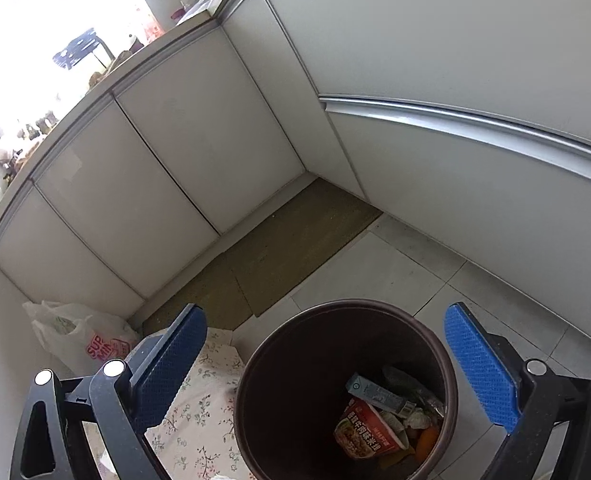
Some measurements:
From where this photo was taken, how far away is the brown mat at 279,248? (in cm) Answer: 98.6
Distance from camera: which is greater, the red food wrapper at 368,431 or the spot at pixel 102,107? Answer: spot at pixel 102,107
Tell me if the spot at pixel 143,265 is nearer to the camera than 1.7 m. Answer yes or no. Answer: Yes
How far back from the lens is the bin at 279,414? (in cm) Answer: 36.5
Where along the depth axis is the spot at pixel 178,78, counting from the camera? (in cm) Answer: 76.4
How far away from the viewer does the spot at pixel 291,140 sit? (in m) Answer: 0.998
